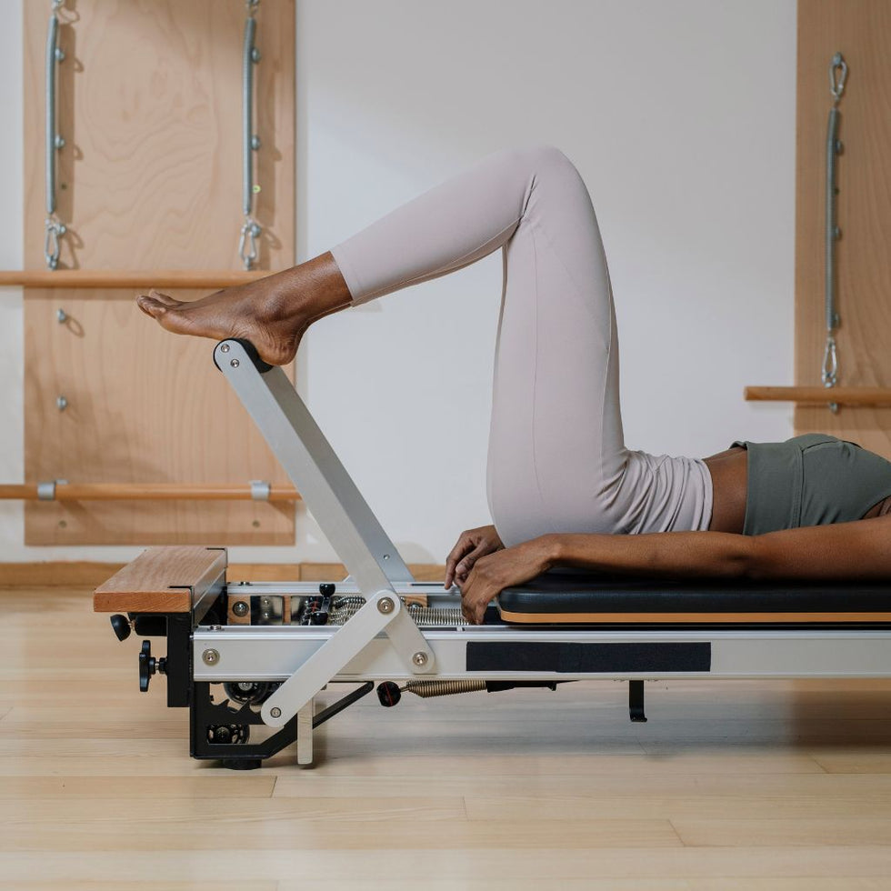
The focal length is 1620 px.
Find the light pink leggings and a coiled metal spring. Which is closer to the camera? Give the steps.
Light pink leggings: at (539, 348), depth ~ 229.2 cm
Coiled metal spring: at (414, 610), depth ~ 261.4 cm
Comparison: 229.2 < 261.4
Closer: light pink leggings
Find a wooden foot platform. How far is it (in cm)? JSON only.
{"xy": [162, 580], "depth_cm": 234.4}
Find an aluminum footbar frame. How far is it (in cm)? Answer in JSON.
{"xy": [334, 523], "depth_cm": 225.9}
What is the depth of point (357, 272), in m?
2.235
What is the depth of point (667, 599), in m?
2.269
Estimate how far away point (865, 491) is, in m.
2.364
